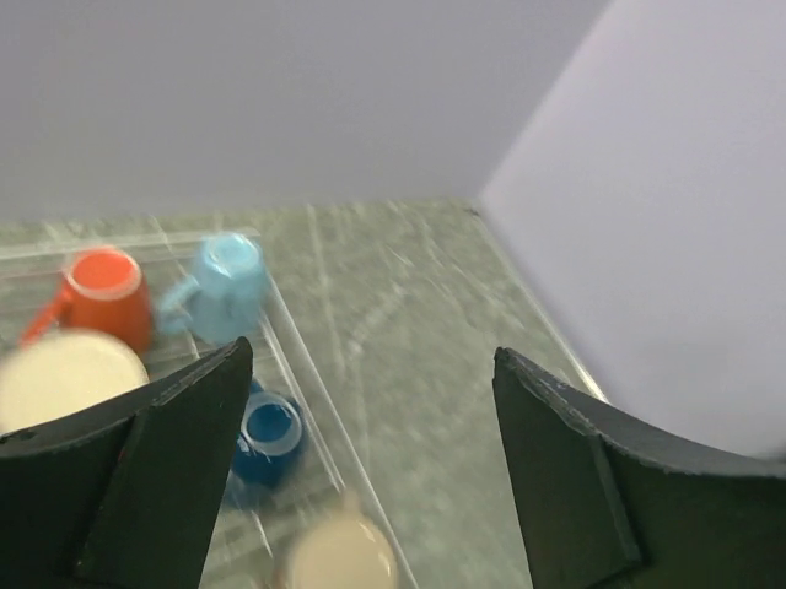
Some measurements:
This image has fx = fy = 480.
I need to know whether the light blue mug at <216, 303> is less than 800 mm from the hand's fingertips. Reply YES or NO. YES
